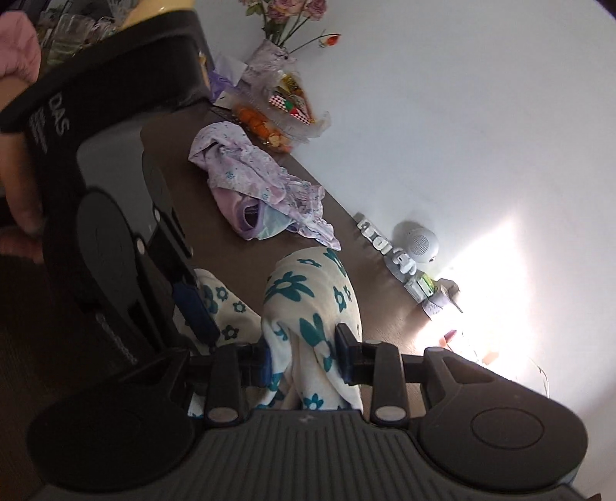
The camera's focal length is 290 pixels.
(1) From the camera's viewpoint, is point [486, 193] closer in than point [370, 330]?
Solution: no
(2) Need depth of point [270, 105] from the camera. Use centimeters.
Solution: 63.1 centimeters
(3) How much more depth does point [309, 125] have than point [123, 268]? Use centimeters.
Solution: 55.5 centimeters
